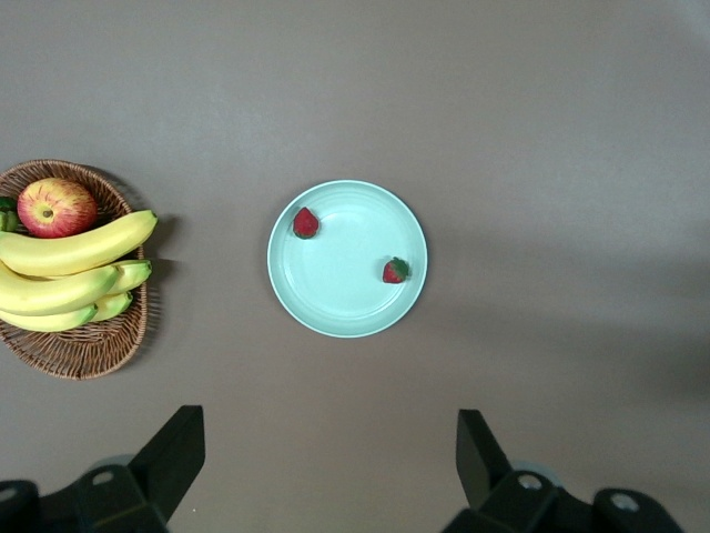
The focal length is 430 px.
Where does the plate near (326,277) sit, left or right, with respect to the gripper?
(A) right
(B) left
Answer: B
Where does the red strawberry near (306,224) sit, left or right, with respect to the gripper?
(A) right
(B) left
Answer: B
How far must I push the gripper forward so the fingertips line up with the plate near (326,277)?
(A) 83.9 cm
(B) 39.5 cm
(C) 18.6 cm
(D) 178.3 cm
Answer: B
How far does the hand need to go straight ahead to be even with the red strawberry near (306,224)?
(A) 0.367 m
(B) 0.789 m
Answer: A
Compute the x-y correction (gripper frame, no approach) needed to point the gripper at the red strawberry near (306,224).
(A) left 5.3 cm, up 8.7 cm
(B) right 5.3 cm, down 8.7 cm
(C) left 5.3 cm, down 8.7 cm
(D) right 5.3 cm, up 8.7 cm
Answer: A
